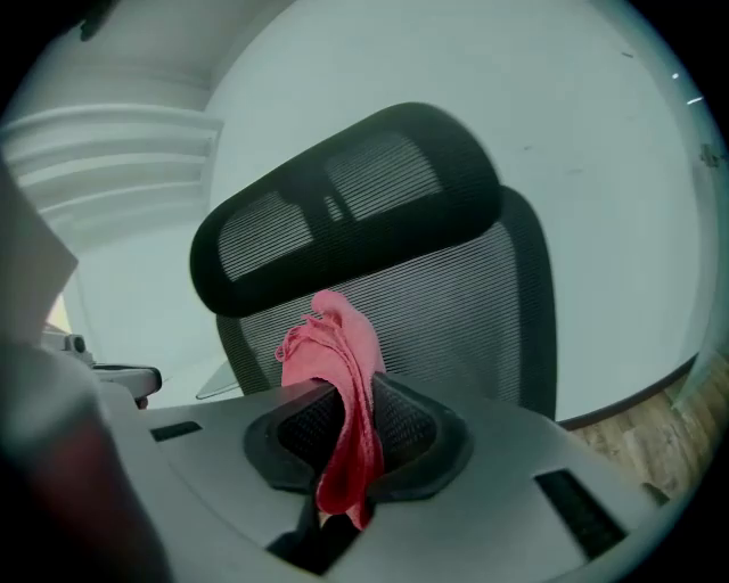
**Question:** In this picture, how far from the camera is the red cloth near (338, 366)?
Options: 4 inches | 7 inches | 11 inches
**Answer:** 4 inches

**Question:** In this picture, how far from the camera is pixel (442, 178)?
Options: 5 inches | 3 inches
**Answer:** 5 inches

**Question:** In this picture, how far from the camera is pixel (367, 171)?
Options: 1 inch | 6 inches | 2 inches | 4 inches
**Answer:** 6 inches

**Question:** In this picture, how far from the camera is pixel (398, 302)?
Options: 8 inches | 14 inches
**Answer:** 8 inches

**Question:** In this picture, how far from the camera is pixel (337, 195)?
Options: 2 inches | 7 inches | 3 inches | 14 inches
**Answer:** 7 inches

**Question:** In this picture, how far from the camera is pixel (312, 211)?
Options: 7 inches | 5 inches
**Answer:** 7 inches

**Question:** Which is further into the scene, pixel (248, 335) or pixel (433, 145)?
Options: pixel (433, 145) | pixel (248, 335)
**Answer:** pixel (248, 335)

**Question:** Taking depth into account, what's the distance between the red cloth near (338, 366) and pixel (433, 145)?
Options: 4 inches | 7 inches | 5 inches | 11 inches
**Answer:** 7 inches

